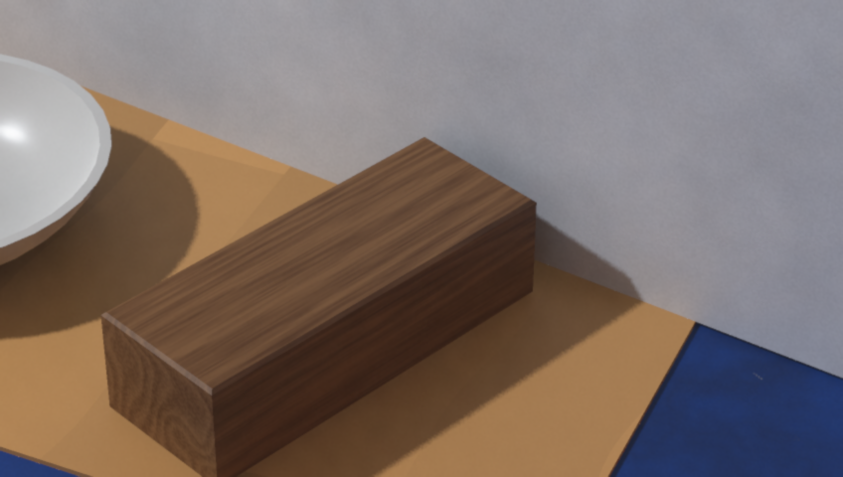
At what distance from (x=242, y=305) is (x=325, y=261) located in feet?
0.08

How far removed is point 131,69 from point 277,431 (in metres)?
0.15

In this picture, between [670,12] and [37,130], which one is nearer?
[670,12]

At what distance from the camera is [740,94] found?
0.55 m

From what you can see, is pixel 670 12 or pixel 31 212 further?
pixel 31 212

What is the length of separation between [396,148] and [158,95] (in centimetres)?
8.0

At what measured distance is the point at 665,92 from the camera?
0.56 meters

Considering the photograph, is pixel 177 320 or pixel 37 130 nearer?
pixel 177 320

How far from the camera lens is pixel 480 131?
0.60 meters

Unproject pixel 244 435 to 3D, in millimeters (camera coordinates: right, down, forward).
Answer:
(-40, 45, 540)

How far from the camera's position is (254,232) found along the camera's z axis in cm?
57.1

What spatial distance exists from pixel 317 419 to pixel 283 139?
0.11 meters

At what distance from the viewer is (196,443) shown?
54.0 centimetres

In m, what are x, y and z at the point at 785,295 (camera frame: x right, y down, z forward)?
(0.088, 0.014, 0.572)

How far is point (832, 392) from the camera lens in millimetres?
573

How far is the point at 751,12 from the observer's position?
1.752 feet

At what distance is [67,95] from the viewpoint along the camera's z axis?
2.082ft

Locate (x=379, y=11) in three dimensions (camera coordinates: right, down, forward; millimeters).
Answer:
(-11, -57, 597)

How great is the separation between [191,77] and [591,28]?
0.443ft

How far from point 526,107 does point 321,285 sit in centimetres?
7.3

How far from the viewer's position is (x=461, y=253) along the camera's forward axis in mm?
570
